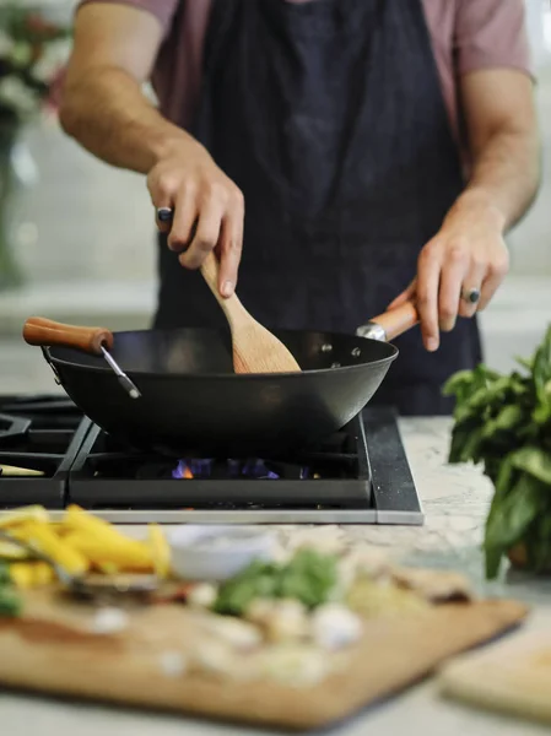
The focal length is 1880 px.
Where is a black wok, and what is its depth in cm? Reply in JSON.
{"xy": [211, 385], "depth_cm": 174.0}
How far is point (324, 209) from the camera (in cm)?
256.1
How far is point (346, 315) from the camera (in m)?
2.543
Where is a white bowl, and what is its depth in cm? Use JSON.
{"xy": [216, 550], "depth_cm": 148.5}
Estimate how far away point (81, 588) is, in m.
1.464
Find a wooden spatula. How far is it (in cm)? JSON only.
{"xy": [248, 333], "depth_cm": 204.5}
